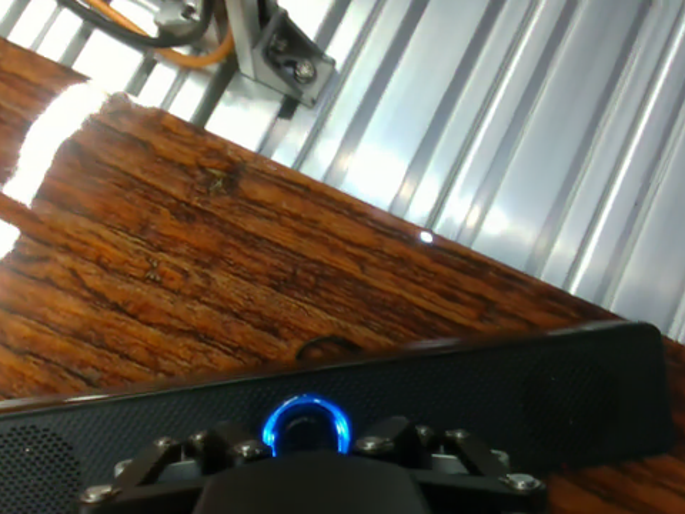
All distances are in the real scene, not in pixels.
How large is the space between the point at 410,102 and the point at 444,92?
21 mm

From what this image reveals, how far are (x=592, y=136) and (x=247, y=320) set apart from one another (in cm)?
21.8

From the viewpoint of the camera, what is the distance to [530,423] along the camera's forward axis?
27.9 cm

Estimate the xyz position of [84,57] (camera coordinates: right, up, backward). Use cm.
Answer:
(-14.3, 11.0, -35.4)

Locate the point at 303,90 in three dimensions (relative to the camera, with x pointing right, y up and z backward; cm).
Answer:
(-2.2, 9.1, -35.2)

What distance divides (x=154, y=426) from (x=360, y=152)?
0.181 metres

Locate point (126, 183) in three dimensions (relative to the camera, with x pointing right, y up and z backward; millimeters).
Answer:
(-116, 39, -342)

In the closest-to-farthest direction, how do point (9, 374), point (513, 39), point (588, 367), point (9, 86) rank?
point (588, 367)
point (9, 374)
point (9, 86)
point (513, 39)

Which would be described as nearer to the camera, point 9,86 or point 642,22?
point 9,86

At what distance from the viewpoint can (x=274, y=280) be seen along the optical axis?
1.116 feet

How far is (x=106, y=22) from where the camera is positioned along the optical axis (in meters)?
0.355

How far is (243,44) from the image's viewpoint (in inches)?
12.65

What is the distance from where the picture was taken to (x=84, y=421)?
26.0 cm

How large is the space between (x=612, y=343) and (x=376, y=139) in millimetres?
161

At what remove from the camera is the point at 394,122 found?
14.24 inches

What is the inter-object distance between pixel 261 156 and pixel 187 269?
73 millimetres

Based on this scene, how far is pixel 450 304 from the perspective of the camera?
34.4cm

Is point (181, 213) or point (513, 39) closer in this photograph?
point (181, 213)

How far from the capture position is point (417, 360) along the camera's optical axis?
277 mm

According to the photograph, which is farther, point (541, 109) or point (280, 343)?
point (541, 109)

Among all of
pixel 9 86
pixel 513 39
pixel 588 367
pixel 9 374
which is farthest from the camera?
pixel 513 39

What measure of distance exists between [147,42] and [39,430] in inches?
8.26

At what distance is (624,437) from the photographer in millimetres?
282
